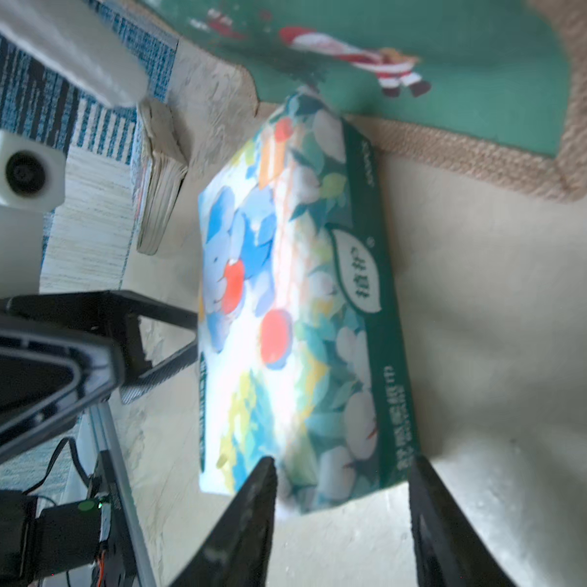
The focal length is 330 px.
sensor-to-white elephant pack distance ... 10.7 cm
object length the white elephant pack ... 14.1 cm
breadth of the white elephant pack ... 9.0 cm
